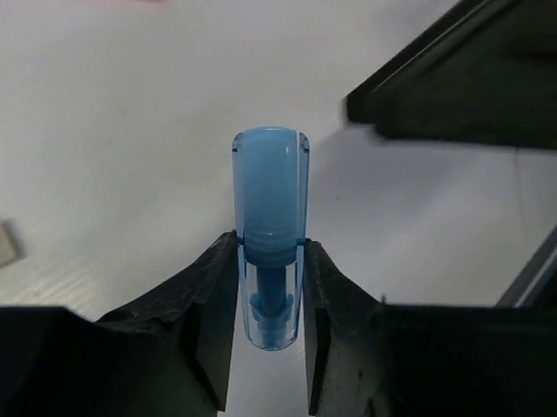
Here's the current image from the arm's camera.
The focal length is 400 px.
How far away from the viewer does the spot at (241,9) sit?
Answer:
26.2 centimeters
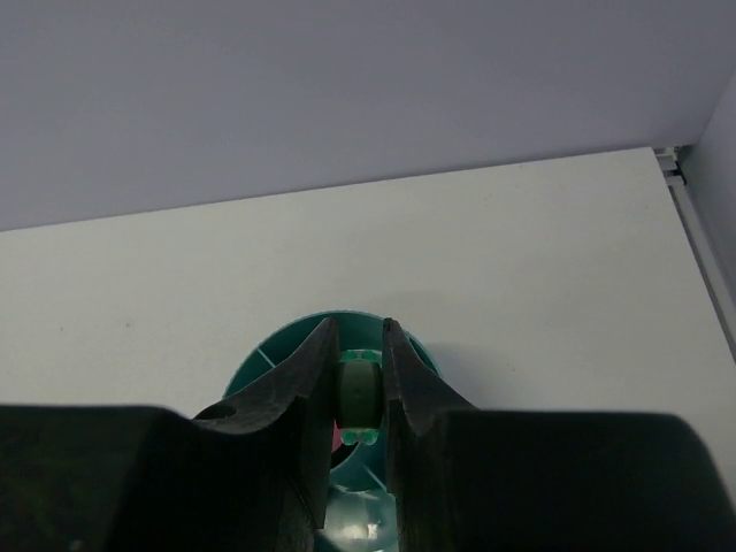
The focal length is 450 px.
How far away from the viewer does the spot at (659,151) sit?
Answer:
43.1 centimeters
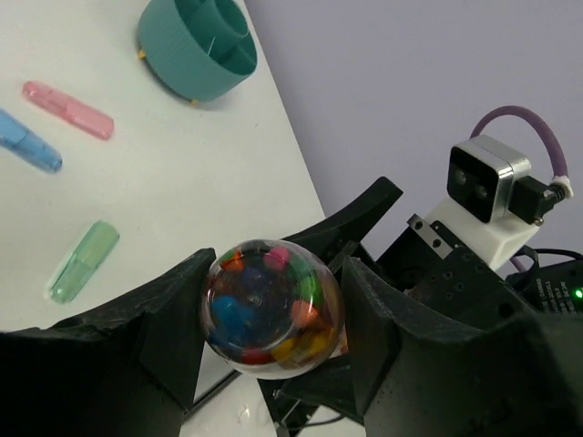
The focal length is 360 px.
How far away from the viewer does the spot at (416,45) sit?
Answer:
63.2 centimeters
